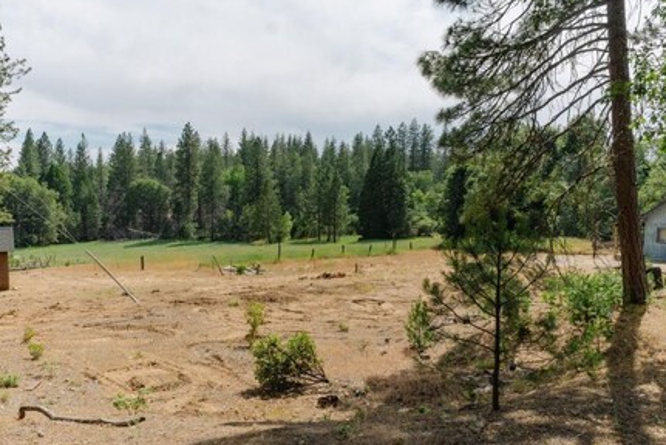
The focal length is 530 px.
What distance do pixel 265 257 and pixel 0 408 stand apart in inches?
1473

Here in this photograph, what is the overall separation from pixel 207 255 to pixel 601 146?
43729 mm

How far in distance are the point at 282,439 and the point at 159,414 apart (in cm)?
265

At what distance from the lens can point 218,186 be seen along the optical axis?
79.4 meters

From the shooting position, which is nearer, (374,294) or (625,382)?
(625,382)

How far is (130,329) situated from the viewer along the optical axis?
14059mm

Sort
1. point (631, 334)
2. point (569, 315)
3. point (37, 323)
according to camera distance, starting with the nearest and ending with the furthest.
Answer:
point (631, 334) < point (569, 315) < point (37, 323)

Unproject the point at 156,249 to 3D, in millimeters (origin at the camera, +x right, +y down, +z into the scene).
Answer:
(-21414, 3343, 64747)

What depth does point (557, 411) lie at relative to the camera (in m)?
5.55

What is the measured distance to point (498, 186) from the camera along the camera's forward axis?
8853 millimetres

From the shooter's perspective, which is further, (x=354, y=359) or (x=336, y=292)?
(x=336, y=292)

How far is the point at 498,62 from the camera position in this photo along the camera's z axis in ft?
28.8

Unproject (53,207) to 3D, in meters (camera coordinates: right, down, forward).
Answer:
(-37.23, -1.90, 71.39)

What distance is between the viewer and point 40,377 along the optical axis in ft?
28.2

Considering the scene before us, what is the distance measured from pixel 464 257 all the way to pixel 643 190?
118 feet

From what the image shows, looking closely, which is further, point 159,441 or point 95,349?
point 95,349

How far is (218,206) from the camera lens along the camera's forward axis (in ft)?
263

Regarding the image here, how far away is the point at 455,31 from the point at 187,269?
29.7m

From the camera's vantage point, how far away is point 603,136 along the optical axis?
8842 millimetres

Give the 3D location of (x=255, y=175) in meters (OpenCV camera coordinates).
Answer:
(-10.76, -6.55, 74.42)

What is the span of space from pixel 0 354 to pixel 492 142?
32.8 feet

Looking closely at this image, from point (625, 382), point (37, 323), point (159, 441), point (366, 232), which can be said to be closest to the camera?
point (159, 441)

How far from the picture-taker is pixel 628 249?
908cm
